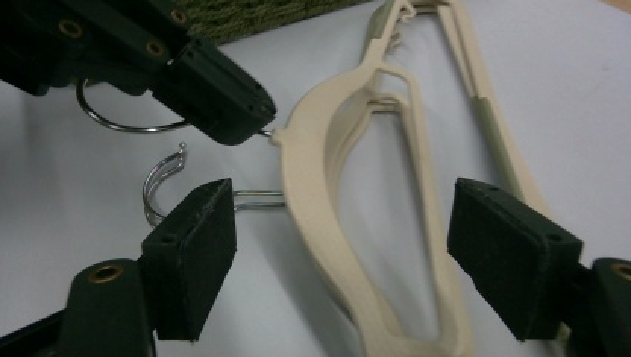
**Question:** What depth does the camera see the surface at (x=272, y=190) at? Report lengths in centimeters.
**Answer:** 17.6 cm

**Question:** Kindly provide the distance between the surface at (x=326, y=324) and the surface at (x=240, y=29). Report lengths in centimeters.
**Answer:** 22.4 cm

**Question:** What's the z-distance of the surface at (x=240, y=29) from the camera? Report lengths in centimeters.
**Answer:** 25.8 cm

**Question:** Find the depth of the surface at (x=326, y=324). Report lengths in centimeters.
**Answer:** 13.8 cm

**Question:** What is the depth value of the surface at (x=100, y=88)? Report lengths in centimeters.
**Answer:** 22.8 cm

**Question:** For the surface at (x=50, y=122) and the surface at (x=602, y=345), how much farther from the camera is the first? Report lengths in centimeters.
**Answer:** 15.0 cm

**Question:** Camera distance of the surface at (x=455, y=296)? Report lengths in centimeters.
**Answer:** 14.5 cm

